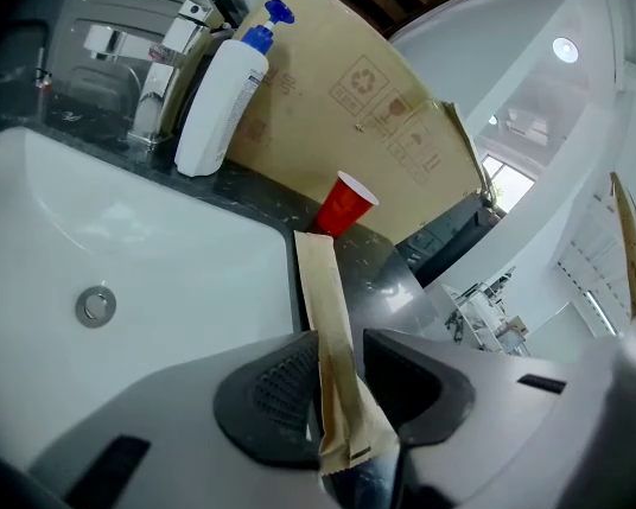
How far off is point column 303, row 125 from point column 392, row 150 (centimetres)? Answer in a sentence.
The direct distance between point column 392, row 150 and point column 303, row 125 works out to 14.6 centimetres.
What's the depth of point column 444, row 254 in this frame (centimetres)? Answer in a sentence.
Relative to the camera, point column 444, row 254 sits at a depth of 113.3 centimetres.
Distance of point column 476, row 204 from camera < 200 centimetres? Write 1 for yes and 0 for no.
1
